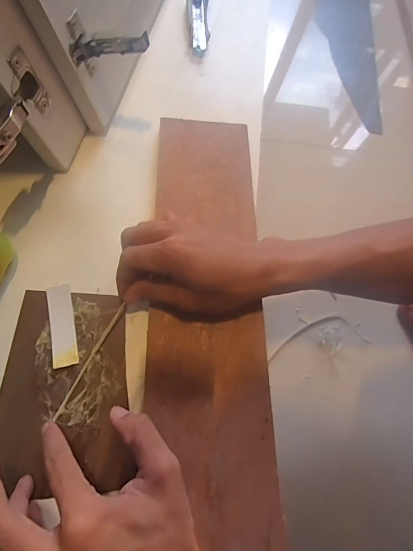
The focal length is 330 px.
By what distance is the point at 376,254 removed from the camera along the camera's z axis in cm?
30.7

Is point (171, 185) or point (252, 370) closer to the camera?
point (252, 370)

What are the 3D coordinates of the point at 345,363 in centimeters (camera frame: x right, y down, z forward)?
(17.5, 10.7, 47.0)

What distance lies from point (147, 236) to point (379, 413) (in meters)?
0.373

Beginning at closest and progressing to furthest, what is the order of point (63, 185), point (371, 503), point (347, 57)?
point (63, 185), point (371, 503), point (347, 57)

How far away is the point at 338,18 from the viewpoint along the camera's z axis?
709 mm

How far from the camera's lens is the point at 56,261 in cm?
33.9

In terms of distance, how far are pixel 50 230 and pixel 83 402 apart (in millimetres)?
176

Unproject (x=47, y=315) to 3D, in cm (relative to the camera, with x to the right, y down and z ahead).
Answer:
(-15.6, 3.7, 31.9)

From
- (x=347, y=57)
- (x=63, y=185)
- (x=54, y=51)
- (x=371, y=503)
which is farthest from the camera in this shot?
(x=347, y=57)

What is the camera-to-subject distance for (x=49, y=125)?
32.0 cm

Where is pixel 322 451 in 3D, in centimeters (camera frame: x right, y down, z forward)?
(13.5, 20.6, 45.5)

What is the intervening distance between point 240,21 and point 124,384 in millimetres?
541

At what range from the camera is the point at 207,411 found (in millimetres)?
304

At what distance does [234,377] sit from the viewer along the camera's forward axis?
1.036 ft

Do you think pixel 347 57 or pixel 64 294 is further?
pixel 347 57

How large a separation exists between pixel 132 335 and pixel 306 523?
0.984 ft

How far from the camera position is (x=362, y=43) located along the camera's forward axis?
0.687 m

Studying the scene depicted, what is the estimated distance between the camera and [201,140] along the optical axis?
38.1 centimetres

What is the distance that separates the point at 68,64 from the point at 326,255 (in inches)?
12.19

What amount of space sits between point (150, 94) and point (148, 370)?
0.355m

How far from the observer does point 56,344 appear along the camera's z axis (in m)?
0.313

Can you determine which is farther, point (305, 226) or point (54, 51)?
point (305, 226)
